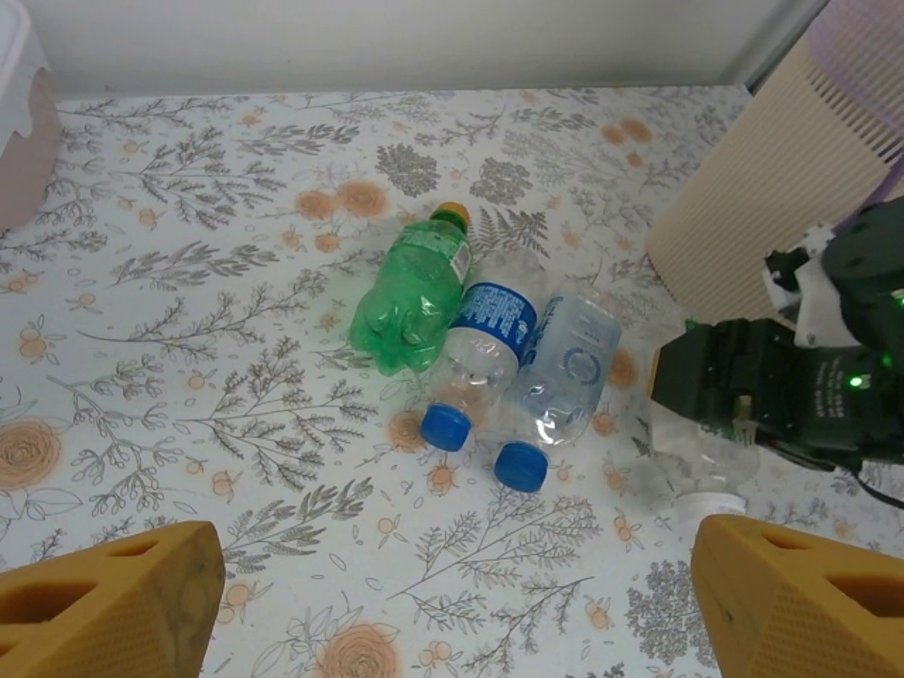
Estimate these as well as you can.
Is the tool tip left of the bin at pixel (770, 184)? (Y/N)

Y.

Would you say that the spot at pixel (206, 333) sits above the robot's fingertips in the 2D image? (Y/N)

Y.

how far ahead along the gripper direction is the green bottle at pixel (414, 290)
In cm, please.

26.2 cm from the fingertips.

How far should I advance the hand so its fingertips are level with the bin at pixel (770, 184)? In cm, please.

Looks like 34.9 cm.

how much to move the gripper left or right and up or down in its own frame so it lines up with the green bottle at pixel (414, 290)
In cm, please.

Shift 2.5 cm to the left and 5.1 cm down.

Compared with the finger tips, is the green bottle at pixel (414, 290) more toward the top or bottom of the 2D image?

The green bottle at pixel (414, 290) is nearer the top of the 2D image than the finger tips.

